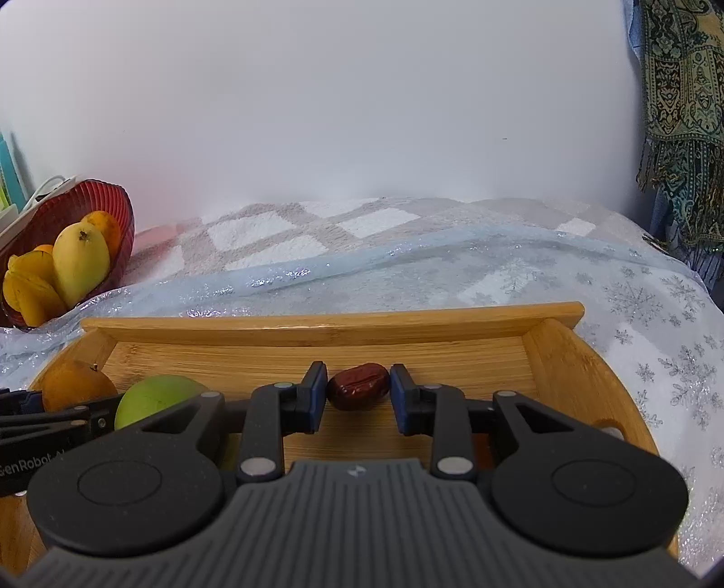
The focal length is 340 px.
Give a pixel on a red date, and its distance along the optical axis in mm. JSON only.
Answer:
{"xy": [359, 386], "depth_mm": 133}

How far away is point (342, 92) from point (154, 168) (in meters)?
0.32

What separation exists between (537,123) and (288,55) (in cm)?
34.5

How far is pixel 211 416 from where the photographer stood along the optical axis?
77mm

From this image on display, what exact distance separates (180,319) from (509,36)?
1.569 feet

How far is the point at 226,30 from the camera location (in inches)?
12.61

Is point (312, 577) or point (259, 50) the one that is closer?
point (312, 577)

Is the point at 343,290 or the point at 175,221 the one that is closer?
the point at 343,290

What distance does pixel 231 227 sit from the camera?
0.40 m

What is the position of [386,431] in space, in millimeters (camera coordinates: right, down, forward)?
(13, 70, 156)

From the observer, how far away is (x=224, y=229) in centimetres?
39.6

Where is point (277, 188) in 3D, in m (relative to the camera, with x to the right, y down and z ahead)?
(-0.119, -0.147, 0.467)

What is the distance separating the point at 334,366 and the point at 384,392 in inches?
2.28

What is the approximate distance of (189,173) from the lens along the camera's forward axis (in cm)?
45.2

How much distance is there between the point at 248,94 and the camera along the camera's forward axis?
0.38 m

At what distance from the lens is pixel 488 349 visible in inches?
7.35

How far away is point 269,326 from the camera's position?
20.2 centimetres

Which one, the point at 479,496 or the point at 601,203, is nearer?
the point at 479,496

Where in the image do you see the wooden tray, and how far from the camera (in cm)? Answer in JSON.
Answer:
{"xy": [335, 324], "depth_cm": 19.7}
